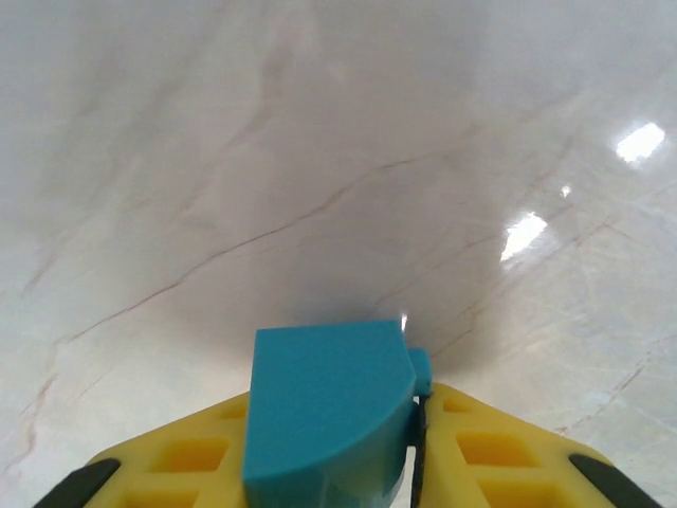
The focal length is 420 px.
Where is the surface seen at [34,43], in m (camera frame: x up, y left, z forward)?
(0.039, 0.055, 0.076)

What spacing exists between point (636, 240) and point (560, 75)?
0.036 m

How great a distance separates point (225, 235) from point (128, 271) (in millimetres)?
27

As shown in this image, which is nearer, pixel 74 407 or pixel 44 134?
pixel 44 134

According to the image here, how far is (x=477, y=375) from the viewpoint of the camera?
0.098 metres

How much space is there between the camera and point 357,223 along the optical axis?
8.5 centimetres

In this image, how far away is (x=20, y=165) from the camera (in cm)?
8.8

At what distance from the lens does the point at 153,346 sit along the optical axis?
107 mm

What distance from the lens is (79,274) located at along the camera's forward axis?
99mm

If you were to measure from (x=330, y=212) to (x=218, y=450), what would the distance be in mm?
48

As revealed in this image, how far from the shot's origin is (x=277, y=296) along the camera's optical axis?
9.5 cm

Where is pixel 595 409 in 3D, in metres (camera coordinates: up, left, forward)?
(-0.037, -0.063, 0.099)

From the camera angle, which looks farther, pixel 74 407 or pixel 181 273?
pixel 74 407

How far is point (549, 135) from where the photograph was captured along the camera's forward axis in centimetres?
7.2

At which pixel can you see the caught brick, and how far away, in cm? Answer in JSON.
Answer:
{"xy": [328, 413], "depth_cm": 7.1}

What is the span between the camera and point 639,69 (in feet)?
0.218
